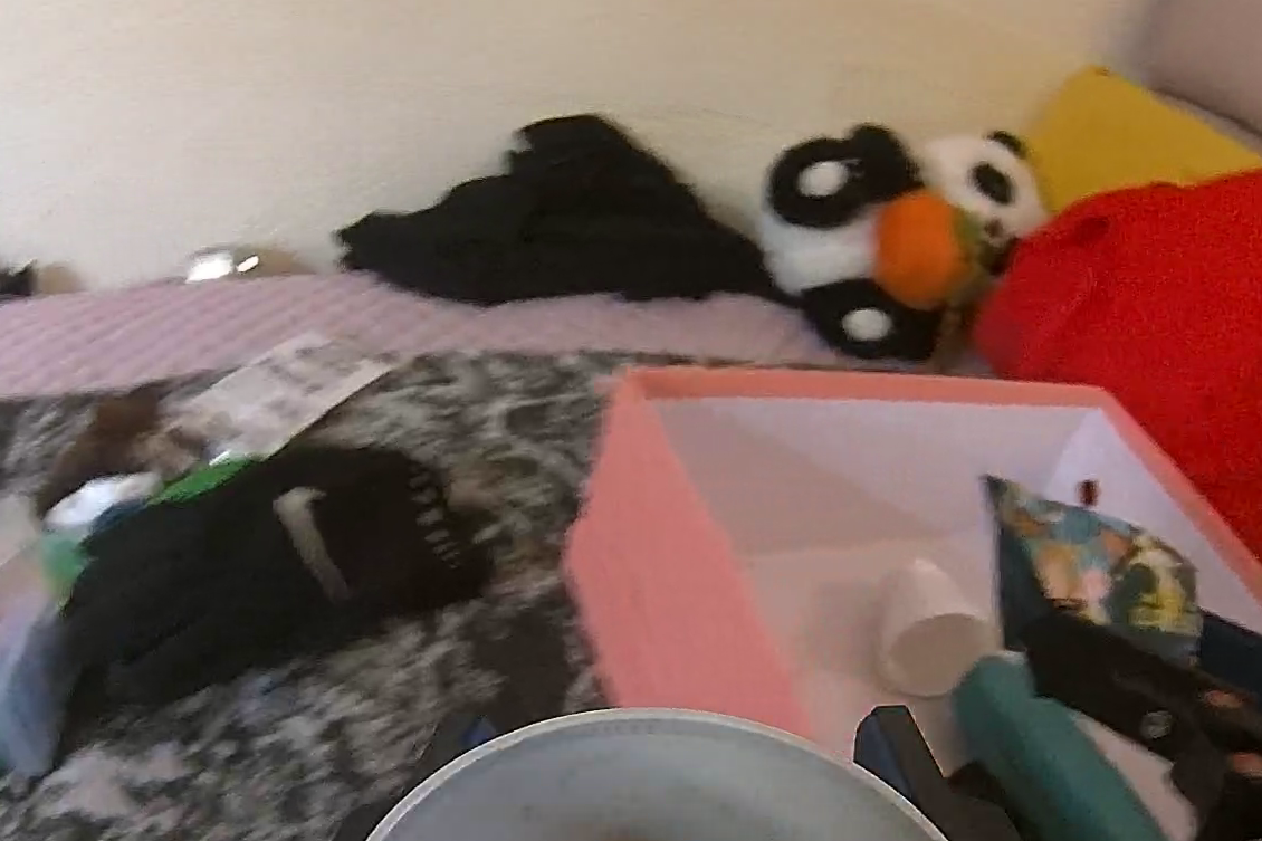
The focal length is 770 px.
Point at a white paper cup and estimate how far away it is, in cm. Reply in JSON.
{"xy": [935, 634], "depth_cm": 39.8}
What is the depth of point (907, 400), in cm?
39.7
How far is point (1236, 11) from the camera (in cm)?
56.0
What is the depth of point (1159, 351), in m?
0.505
